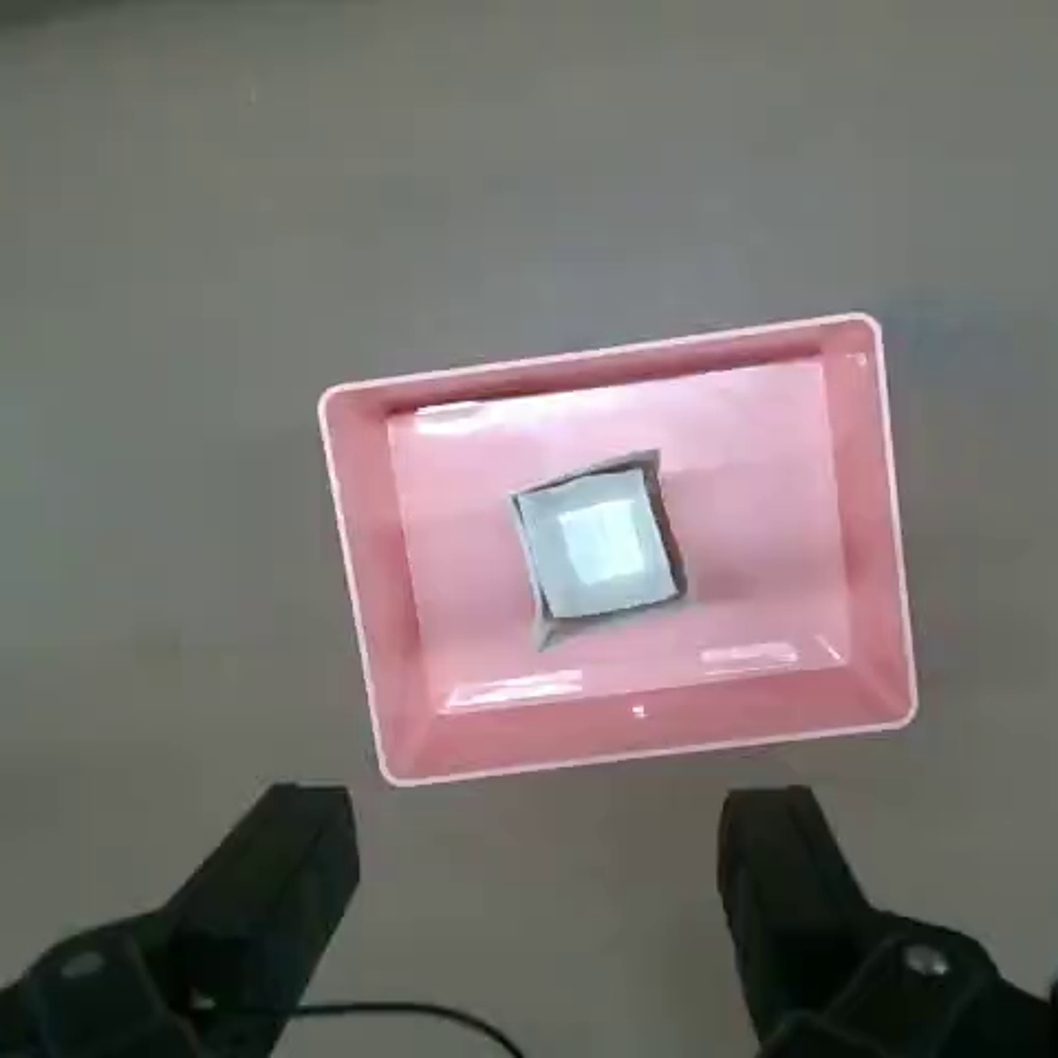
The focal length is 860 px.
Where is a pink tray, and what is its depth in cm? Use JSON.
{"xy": [763, 419], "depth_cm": 57.5}
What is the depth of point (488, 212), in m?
0.566
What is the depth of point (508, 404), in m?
0.581
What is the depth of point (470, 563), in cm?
59.4
